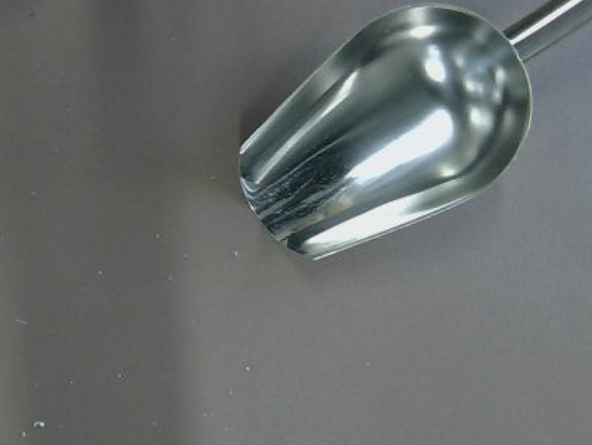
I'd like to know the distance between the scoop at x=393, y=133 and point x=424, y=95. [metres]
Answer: 0.024 m
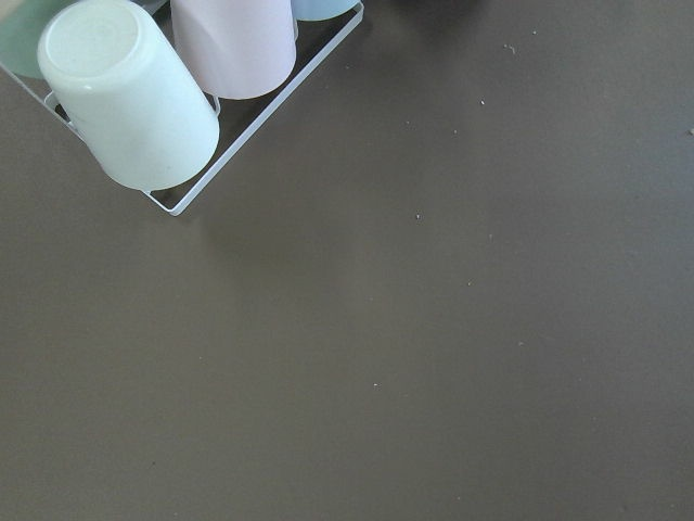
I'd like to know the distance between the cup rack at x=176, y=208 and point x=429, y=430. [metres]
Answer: 0.251 m
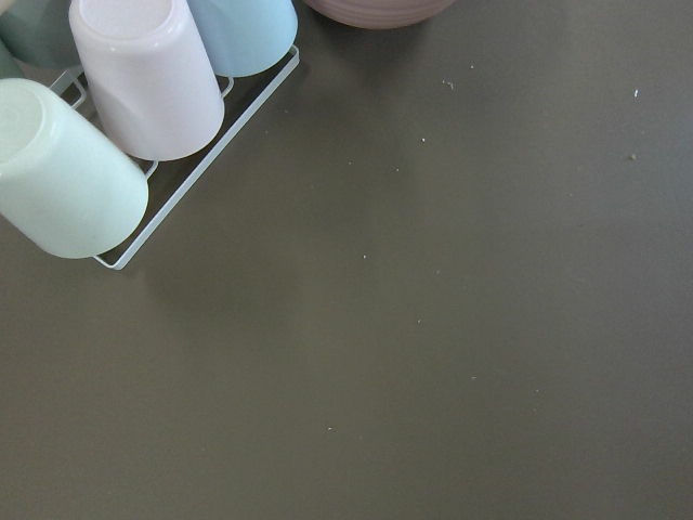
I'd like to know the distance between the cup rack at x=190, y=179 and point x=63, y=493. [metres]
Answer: 0.243 m
